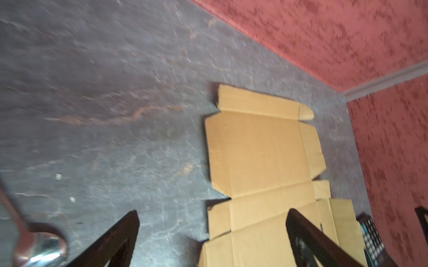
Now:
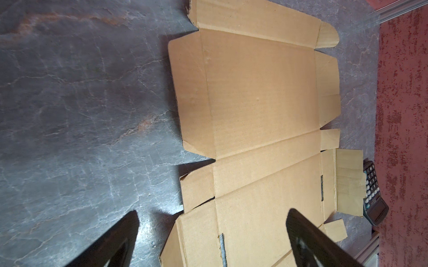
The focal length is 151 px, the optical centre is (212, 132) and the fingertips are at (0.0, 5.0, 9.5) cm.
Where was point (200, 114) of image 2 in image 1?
[221, 163]
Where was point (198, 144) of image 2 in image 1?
[220, 184]
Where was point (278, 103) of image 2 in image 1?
[275, 158]
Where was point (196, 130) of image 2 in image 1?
[219, 174]
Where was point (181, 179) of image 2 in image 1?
[208, 210]
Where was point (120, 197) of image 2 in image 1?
[167, 220]
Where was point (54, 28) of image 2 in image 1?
[149, 113]
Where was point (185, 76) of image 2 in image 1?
[213, 138]
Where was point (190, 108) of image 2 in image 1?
[216, 159]
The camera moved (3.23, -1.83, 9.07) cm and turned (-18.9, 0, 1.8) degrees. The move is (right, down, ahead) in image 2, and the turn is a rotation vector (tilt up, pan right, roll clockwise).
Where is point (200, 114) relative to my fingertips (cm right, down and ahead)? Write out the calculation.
Match in image 1: (221, 163)
Lens distortion: small
With the camera's turn undone = (221, 163) rotated by (18.9, 0, -1.8) degrees = (221, 112)
Disparity in x = 221 - 200 = 21 px
Pixels from centre = 221 - 212 = 9 px
Depth = (focal length * move right - pixels from centre * move ahead) / disparity = (151 * 3.23 - 9 * 9.07) / 21 = (487.73 - 81.63) / 21 = 406.1 / 21 = 19.3 cm
Right of the camera = (x - centre x) * depth / focal length = (200 - 212) * 19.3 / 151 = -1.5 cm
Down from the camera = (y - centre y) * depth / focal length = (114 - 132) * 19.3 / 151 = -2.3 cm
From the fingertips = (right, down, depth) - fingertips = (-1.5, -2.3, 19.3) - (0.0, 5.0, 9.5) = (-1.5, -7.3, 9.8) cm
Is that point where the fingertips would close? no
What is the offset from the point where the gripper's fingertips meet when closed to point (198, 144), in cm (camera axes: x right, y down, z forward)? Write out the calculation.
Match in image 1: (220, 184)
Lens distortion: small
With the camera's turn undone = (220, 184) rotated by (18.9, 0, -1.8) degrees = (220, 132)
Disparity in x = 220 - 198 = 22 px
Pixels from centre = 220 - 212 = 8 px
Depth = (focal length * move right - pixels from centre * move ahead) / disparity = (151 * 3.23 - 8 * 9.07) / 22 = (487.73 - 72.56) / 22 = 415.17 / 22 = 18.9 cm
Right of the camera = (x - centre x) * depth / focal length = (198 - 212) * 18.9 / 151 = -1.8 cm
Down from the camera = (y - centre y) * depth / focal length = (144 - 132) * 18.9 / 151 = 1.5 cm
From the fingertips = (right, down, depth) - fingertips = (-1.8, 1.5, 18.9) - (0.0, 5.0, 9.5) = (-1.8, -3.5, 9.4) cm
Is that point where the fingertips would close? no
